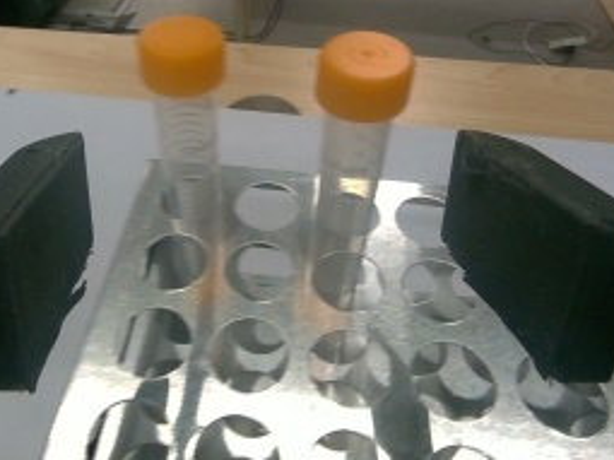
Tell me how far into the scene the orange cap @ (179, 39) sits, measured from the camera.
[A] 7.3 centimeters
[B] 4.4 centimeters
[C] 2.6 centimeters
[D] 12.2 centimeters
D

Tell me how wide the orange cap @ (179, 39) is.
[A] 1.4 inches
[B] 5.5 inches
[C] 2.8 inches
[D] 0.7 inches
D

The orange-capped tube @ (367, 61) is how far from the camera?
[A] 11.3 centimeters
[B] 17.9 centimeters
A

